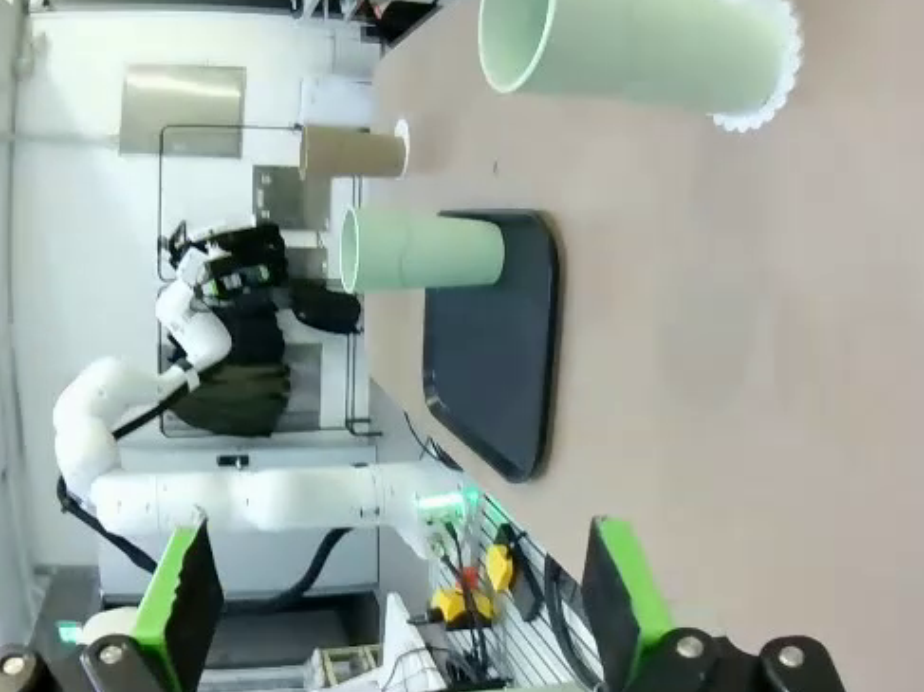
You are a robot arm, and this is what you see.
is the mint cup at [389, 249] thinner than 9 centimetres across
Yes

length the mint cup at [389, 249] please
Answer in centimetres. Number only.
17.0

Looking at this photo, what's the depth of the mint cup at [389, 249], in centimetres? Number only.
65.5

